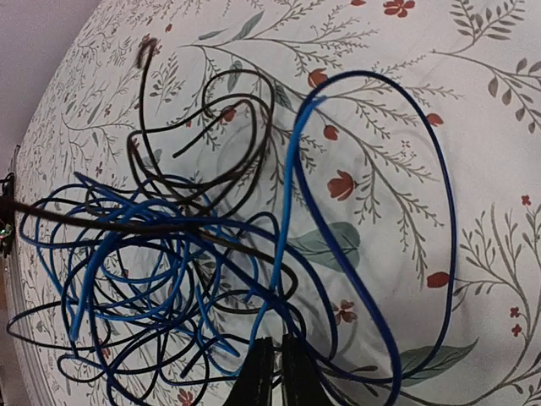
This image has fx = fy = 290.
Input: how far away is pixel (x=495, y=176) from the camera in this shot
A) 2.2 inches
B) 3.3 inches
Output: B
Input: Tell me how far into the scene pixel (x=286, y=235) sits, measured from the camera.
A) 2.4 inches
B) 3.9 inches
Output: B
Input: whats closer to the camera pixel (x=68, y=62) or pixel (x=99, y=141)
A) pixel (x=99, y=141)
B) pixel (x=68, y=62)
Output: A
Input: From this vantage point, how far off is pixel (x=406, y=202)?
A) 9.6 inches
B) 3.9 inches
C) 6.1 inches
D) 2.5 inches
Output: B
